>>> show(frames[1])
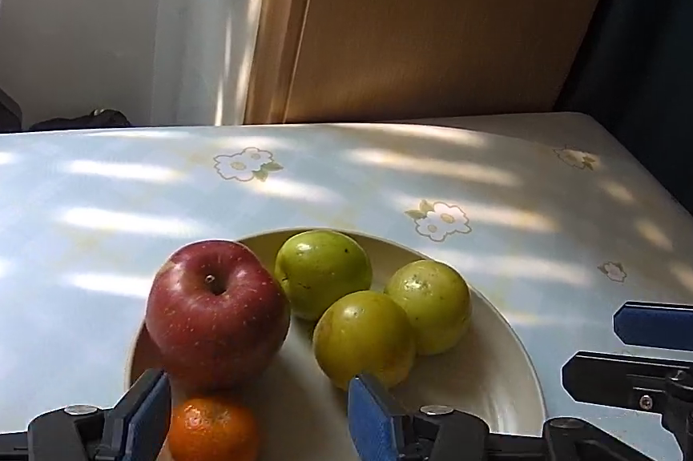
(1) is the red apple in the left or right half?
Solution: left
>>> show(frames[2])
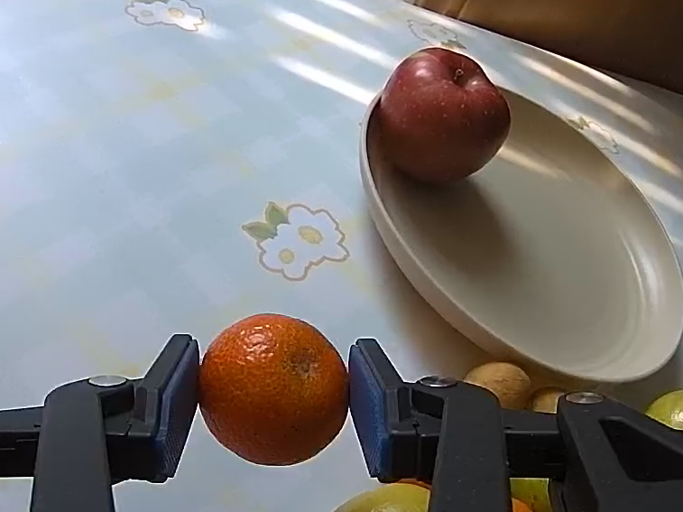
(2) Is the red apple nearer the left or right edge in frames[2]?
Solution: right
